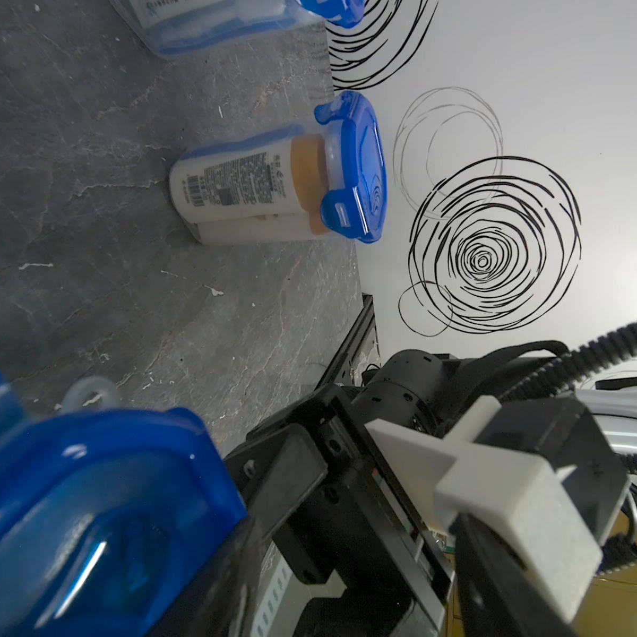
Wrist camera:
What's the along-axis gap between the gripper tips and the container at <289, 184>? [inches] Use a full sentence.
Only counting the approach direction, the container at <289, 184> is forward of the fingertip plane by 7.1 inches.
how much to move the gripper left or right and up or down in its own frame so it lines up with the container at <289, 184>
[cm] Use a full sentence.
The sideways and vertical offset from the gripper's axis to the container at <289, 184> is 4.2 centimetres to the left and 5.9 centimetres up.
